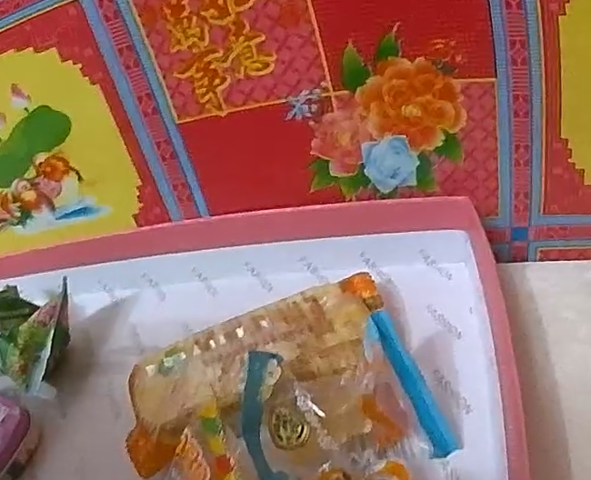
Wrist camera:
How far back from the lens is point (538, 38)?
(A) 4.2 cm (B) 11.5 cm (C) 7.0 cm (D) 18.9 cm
D
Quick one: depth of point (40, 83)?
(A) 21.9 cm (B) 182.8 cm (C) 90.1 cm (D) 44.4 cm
A
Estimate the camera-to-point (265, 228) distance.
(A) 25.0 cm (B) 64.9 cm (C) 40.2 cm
A
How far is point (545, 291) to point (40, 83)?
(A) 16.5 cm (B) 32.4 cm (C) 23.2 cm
C
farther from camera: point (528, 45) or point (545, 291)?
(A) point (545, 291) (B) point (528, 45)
A
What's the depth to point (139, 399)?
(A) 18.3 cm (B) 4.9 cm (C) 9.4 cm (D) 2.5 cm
A
